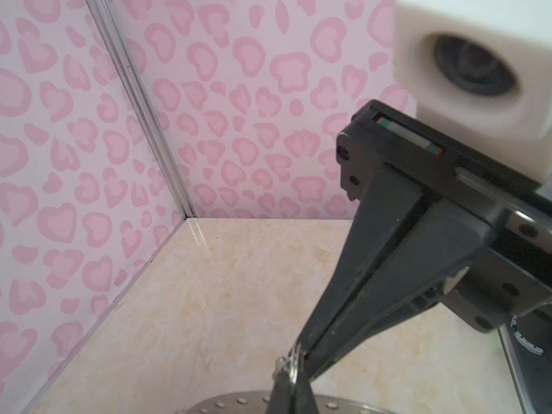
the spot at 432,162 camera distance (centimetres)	11.2
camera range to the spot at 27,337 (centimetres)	51.8
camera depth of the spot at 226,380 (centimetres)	44.8
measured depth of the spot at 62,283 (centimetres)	57.5
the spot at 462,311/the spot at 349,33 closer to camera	spot at 462,311
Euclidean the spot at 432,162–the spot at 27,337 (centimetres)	67.2
